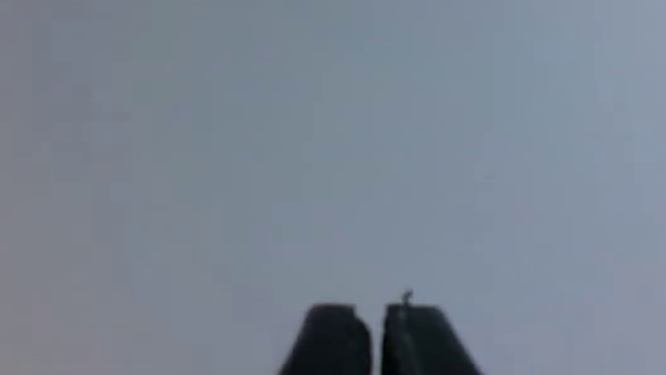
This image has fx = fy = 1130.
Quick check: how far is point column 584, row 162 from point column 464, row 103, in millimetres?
It's about 63mm.

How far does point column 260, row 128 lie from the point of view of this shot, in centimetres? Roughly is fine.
It's roughly 55cm from the lens.

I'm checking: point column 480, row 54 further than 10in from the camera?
Yes

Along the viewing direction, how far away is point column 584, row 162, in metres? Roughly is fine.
That's 0.54m.

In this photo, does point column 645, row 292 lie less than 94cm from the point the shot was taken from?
Yes

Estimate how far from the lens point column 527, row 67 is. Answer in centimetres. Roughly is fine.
54cm from the camera.

